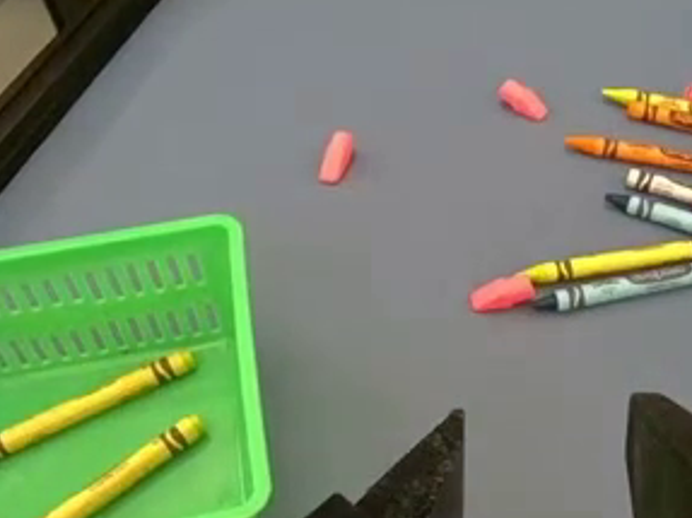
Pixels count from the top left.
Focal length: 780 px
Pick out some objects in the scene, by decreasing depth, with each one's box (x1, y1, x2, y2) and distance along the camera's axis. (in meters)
pink eraser: [499, 80, 547, 120], 0.388 m
pink eraser: [318, 130, 354, 186], 0.360 m
pink eraser: [470, 275, 535, 313], 0.313 m

